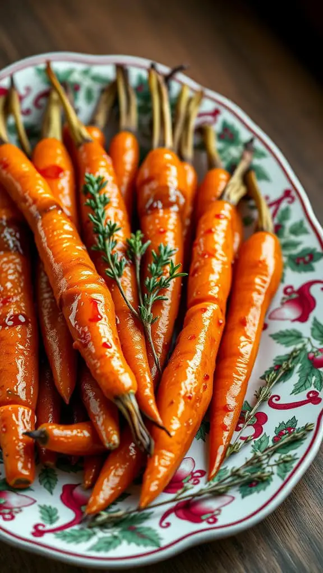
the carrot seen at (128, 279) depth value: 38.0 cm
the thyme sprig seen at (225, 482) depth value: 34.7 cm
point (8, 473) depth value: 34.0 cm
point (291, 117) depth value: 51.3 cm
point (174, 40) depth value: 53.6 cm
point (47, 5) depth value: 52.9 cm
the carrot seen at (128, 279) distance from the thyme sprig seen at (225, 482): 9.2 cm
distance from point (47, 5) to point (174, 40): 7.5 cm
